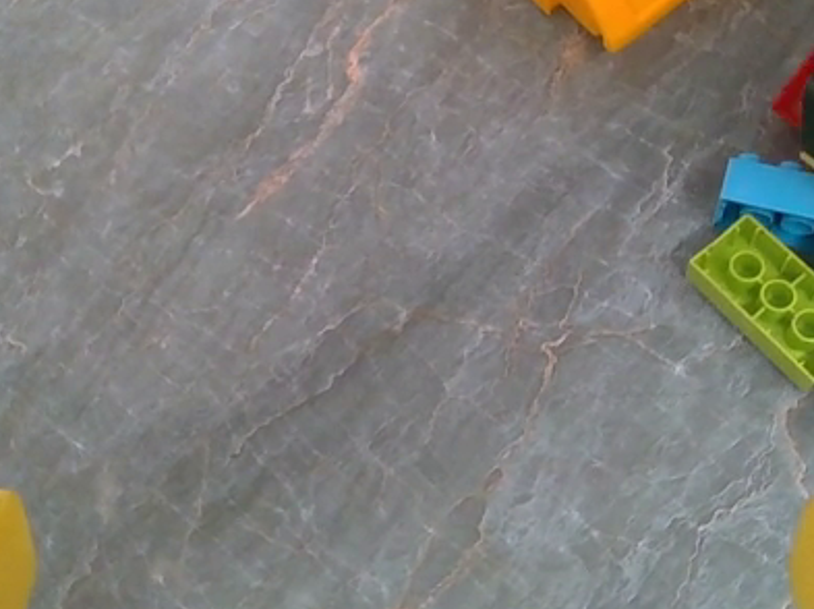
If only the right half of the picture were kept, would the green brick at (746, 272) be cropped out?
no
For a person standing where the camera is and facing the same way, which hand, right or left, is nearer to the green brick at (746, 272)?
right
